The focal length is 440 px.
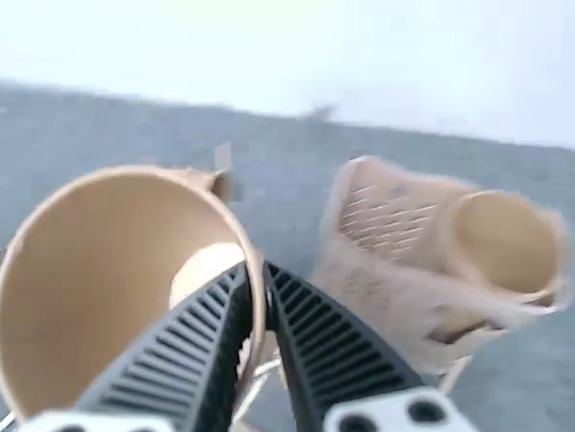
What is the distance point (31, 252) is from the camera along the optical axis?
146 millimetres

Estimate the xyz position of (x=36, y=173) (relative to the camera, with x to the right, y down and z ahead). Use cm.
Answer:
(-26.3, -4.5, 46.9)

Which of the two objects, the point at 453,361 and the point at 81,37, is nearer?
the point at 453,361

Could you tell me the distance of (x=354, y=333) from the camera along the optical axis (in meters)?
0.098

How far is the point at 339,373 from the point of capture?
88 mm

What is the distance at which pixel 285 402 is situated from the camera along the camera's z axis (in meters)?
0.350

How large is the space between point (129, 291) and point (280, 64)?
410 millimetres

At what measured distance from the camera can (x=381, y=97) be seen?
0.538m

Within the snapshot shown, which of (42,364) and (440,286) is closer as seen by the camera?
(42,364)

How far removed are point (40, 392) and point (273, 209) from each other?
13.06 inches

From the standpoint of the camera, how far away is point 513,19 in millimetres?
445

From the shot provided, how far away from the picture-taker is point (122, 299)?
0.572 ft

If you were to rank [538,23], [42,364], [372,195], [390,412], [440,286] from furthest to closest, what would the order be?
1. [538,23]
2. [372,195]
3. [440,286]
4. [42,364]
5. [390,412]

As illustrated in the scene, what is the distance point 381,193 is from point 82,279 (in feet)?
0.771

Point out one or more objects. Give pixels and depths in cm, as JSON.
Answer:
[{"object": "paper cup", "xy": [100, 266], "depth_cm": 16.6}]

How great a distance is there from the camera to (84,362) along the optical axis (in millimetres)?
156

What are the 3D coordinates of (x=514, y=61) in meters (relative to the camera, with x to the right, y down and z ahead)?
(0.247, -0.168, 0.479)
